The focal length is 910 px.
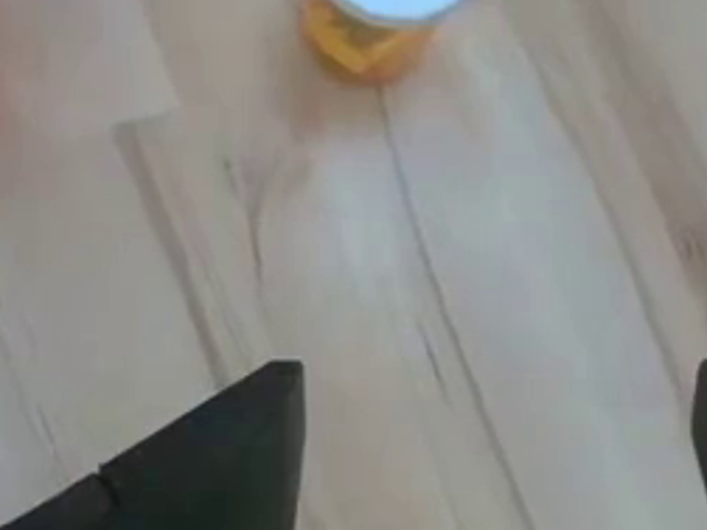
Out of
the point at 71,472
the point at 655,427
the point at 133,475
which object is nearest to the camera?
the point at 133,475

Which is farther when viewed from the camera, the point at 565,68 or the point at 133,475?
the point at 565,68

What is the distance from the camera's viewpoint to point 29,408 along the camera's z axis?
26.2 cm

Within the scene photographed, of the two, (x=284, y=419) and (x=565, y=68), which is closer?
(x=284, y=419)

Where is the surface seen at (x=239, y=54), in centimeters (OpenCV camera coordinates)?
(-3.4, -6.4, 27.9)

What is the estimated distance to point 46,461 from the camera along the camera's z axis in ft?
0.855

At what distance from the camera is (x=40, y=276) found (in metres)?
0.266

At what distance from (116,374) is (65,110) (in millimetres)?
78

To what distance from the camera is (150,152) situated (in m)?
0.273

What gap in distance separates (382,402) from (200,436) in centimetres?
19.2

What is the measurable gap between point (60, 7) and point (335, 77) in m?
0.084

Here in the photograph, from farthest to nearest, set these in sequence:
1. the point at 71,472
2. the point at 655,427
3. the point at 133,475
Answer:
1. the point at 655,427
2. the point at 71,472
3. the point at 133,475

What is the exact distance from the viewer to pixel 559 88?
0.290 m

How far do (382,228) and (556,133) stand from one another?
65 mm

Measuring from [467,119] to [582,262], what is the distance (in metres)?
0.058

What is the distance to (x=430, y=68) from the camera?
11.24 inches

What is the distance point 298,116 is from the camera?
279 mm

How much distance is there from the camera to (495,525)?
0.895 feet

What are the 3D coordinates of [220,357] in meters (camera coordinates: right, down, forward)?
(-0.038, 0.027, 0.269)

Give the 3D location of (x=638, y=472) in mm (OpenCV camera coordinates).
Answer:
(89, 64, 280)

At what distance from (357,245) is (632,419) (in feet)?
0.333

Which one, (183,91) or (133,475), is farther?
(183,91)

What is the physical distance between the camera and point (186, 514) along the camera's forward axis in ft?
0.229
